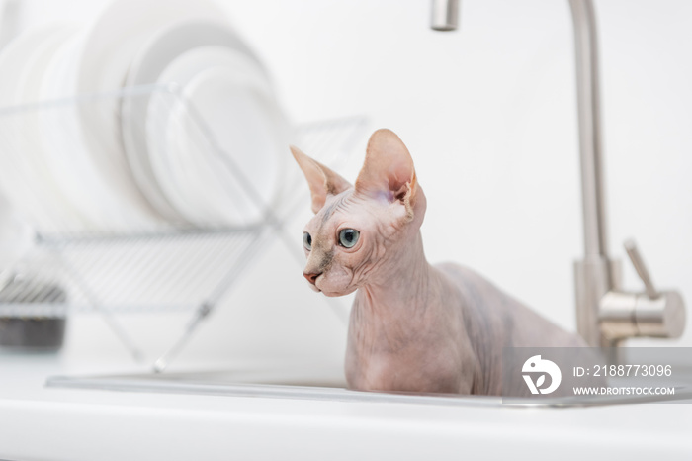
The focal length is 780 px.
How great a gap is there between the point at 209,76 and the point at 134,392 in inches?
23.4

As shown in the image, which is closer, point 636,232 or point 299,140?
point 636,232

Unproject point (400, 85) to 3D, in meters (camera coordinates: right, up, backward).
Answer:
(0.08, 0.22, -1.18)

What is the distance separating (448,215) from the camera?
1.03 meters

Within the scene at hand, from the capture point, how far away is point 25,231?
5.41 ft

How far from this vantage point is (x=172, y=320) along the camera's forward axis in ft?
4.75

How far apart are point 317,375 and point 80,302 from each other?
80 centimetres

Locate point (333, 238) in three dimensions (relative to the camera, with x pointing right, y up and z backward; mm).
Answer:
(-8, -6, -527)

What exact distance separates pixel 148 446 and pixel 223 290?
524 mm

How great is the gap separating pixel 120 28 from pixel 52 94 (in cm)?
14

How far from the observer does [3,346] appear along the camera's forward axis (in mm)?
1353

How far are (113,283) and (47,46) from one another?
1.56 ft

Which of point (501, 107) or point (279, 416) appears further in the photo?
point (501, 107)

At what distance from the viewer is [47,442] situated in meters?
0.57

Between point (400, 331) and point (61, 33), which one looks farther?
point (61, 33)

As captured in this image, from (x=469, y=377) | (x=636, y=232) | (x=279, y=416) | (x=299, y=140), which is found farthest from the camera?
(x=299, y=140)

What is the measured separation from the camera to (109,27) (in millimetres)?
1130

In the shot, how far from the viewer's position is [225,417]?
0.51 meters

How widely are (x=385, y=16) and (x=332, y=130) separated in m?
0.20

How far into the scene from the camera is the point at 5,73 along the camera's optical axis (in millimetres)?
1249

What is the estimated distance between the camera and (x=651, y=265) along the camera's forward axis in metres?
0.99

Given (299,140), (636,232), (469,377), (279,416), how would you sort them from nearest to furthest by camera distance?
(279,416), (469,377), (636,232), (299,140)

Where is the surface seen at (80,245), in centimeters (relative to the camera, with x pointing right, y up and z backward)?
(-46, -3, -136)
